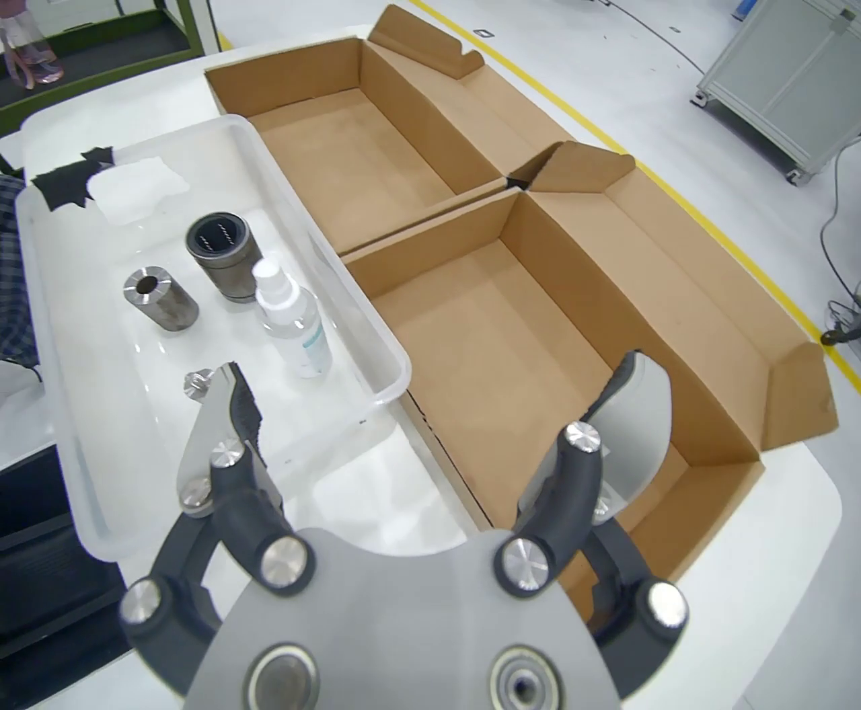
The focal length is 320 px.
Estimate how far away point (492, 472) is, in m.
0.28
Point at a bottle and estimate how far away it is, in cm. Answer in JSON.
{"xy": [293, 321], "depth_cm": 20.4}
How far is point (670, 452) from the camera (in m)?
0.30
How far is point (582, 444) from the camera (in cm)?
8.0
